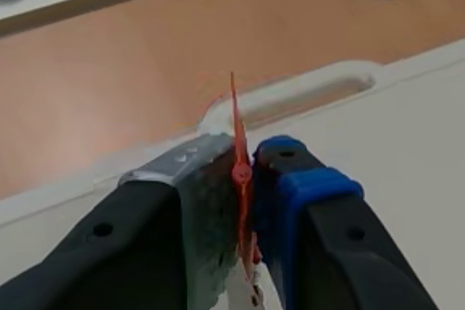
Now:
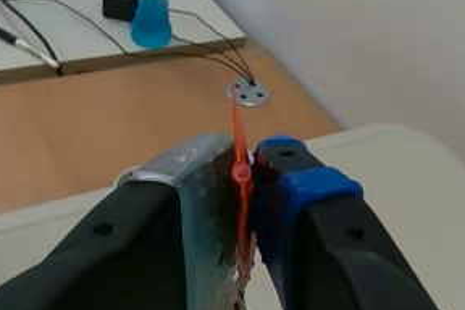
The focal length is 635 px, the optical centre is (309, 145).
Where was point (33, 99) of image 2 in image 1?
[142, 18]
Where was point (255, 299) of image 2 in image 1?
hidden
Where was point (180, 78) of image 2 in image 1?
out of view
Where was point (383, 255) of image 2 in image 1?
on the gripper
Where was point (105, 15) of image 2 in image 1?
out of view
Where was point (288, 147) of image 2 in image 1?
on the gripper
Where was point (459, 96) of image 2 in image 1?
out of view
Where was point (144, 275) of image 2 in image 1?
on the gripper
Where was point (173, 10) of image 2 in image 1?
out of view
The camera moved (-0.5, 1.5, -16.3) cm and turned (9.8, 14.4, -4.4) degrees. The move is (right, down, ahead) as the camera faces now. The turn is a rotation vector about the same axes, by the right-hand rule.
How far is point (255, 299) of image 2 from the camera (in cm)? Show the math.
Match in image 1: hidden, so can't triangulate
Depth ≈ 47.9 cm
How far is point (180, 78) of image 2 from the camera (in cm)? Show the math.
Match in image 1: out of view, so can't triangulate
Depth ≈ 106.0 cm
